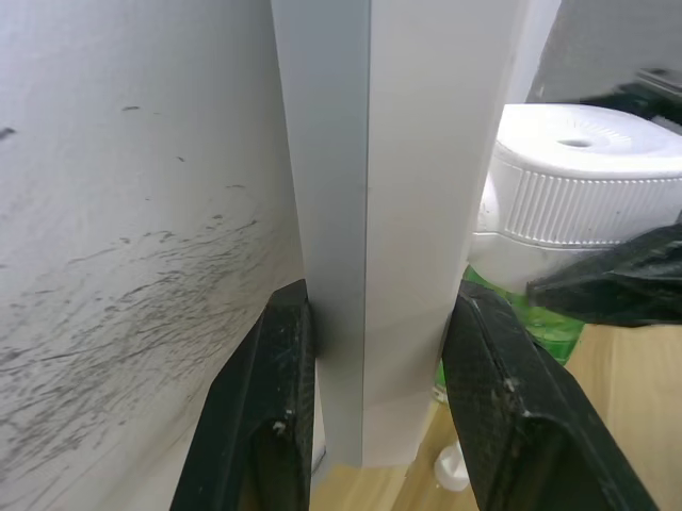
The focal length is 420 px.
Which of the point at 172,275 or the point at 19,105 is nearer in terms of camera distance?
the point at 19,105

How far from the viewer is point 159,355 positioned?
0.119m

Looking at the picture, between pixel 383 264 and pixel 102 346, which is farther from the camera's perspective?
pixel 102 346

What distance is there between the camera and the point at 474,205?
66 mm

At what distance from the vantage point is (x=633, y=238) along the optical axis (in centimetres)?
10.1

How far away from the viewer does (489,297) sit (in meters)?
0.078

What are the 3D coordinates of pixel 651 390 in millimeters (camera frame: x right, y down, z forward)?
(311, 135, 422)

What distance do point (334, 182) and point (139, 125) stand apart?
0.047m

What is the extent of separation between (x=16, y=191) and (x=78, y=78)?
22mm

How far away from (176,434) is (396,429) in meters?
0.087

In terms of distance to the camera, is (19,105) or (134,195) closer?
(19,105)

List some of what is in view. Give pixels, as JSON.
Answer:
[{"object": "green bottle", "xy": [538, 318]}]

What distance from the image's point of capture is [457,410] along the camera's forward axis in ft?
0.254

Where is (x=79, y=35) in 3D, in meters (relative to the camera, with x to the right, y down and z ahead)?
(-0.044, -0.037, 0.070)

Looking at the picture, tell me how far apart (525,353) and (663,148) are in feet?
0.247

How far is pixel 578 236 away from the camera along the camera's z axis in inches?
3.96

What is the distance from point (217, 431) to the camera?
0.060m

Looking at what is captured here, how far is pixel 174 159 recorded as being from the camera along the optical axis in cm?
9.5
